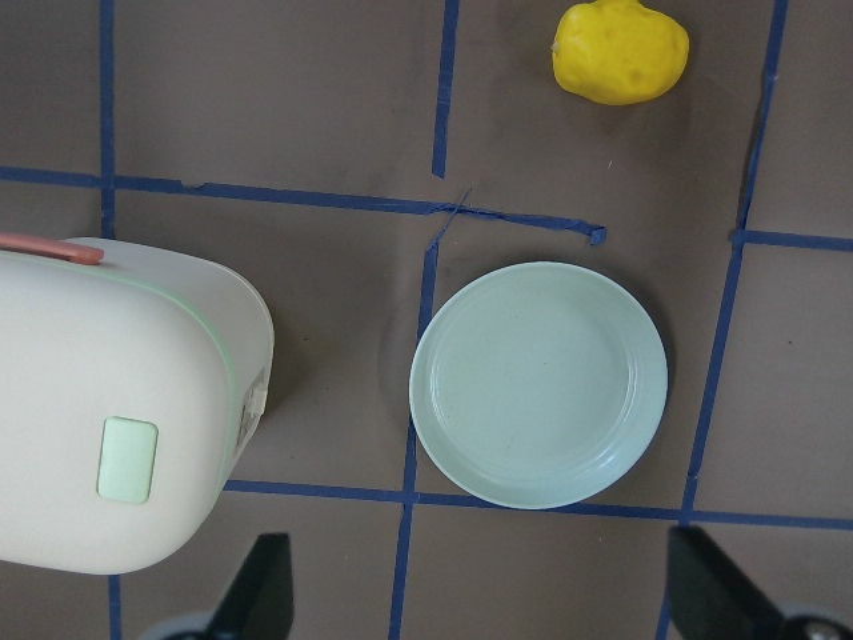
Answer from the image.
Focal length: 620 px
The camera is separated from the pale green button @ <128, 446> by 308 millimeters.
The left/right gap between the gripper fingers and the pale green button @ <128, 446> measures 163 millimeters left.
